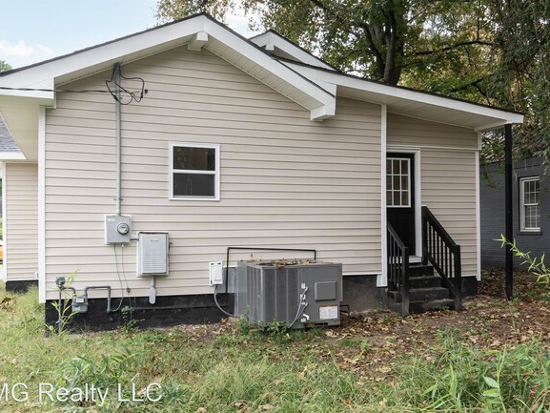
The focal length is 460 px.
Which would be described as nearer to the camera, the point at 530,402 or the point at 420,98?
the point at 530,402

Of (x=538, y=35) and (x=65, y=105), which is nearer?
(x=65, y=105)

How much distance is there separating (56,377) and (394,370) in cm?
286

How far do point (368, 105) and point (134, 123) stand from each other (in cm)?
364

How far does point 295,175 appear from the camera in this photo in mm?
7060

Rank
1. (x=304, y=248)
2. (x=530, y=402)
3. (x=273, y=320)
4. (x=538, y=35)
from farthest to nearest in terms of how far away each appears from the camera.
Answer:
(x=538, y=35), (x=304, y=248), (x=273, y=320), (x=530, y=402)

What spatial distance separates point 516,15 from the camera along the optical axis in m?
9.36

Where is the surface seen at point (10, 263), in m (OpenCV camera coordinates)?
(-5.94, 1.28, 10.30)

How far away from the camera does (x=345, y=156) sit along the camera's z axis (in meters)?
7.30

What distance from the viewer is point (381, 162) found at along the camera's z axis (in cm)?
747

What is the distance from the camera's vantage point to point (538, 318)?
21.0 feet

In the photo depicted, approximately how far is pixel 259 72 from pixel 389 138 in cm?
266

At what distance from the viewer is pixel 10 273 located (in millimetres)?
10271

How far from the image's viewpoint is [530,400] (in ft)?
9.99

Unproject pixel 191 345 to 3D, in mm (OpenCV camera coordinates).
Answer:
(-990, 1642, 5427)

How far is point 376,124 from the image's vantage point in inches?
294

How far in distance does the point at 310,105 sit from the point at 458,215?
3.57m

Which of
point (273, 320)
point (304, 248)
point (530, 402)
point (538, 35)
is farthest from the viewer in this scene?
point (538, 35)

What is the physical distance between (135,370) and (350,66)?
43.6ft

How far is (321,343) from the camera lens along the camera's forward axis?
5.46 m

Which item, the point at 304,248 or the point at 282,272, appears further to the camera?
the point at 304,248

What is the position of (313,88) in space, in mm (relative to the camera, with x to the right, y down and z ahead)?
(546, -1693, 6595)

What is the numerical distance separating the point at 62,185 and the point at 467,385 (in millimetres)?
5111
